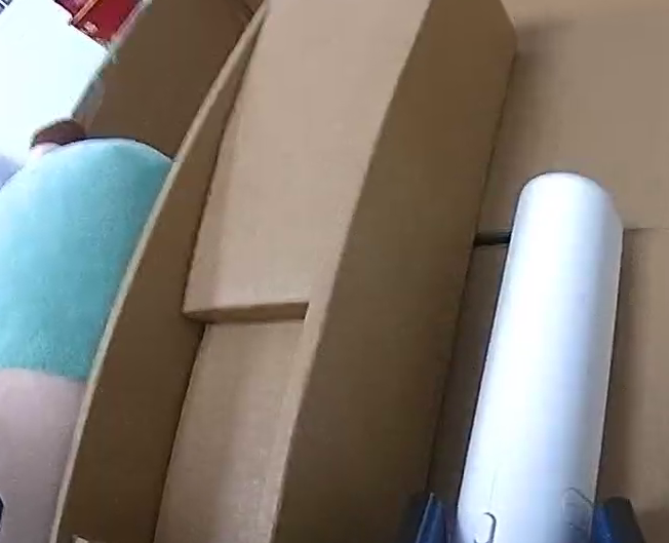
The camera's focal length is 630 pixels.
Query: i need the depth for the spot at (588, 507)
Tell me briefly.
Result: The spot at (588, 507) sits 4.2 in from the camera.
Query: whats closer to the camera the spot at (610, 419) or the spot at (406, 141)
Answer in a sentence.
Result: Looking at the spot at (610, 419) and the spot at (406, 141), the camera sits closer to the spot at (610, 419).
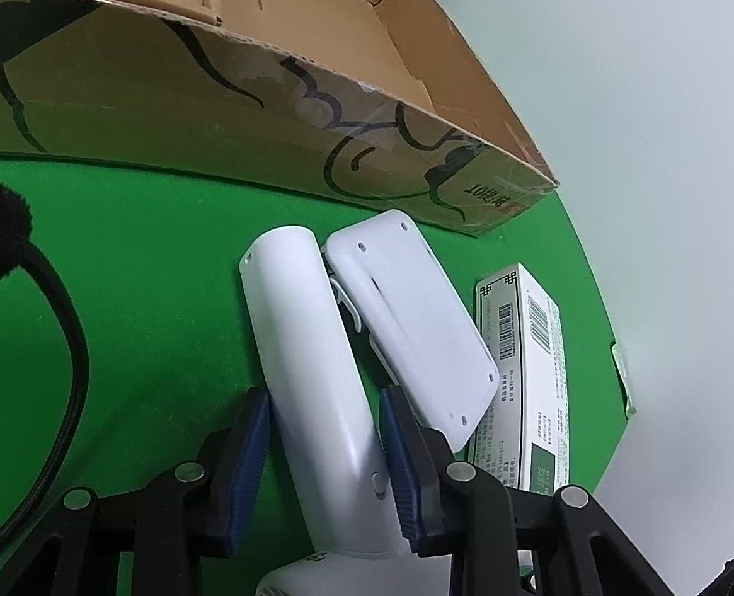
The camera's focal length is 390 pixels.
Query: i need the depth for the spot at (393, 102)
Tell me briefly.
Result: The spot at (393, 102) sits 4.8 in from the camera.
Query: whats closer to the camera the spot at (655, 273) or the spot at (73, 275)
Answer in a sentence.
Result: Looking at the spot at (655, 273) and the spot at (73, 275), the camera sits closer to the spot at (73, 275).
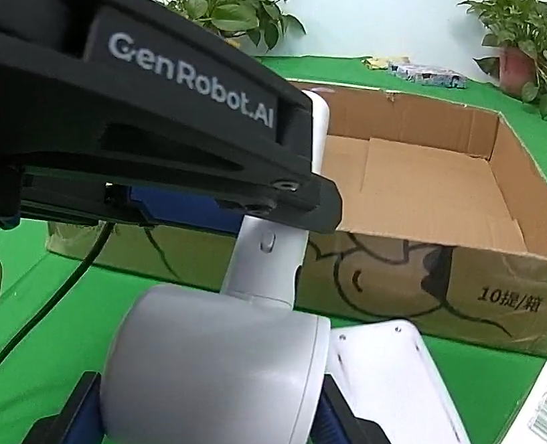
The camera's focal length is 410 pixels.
Query: i need the depth for the spot at (321, 329)
Tell me briefly.
Result: The spot at (321, 329) sits 4.2 in from the camera.
Query: whats closer to the camera the spot at (419, 253) or the spot at (501, 108)
Answer in a sentence.
Result: Looking at the spot at (419, 253) and the spot at (501, 108), the camera sits closer to the spot at (419, 253).
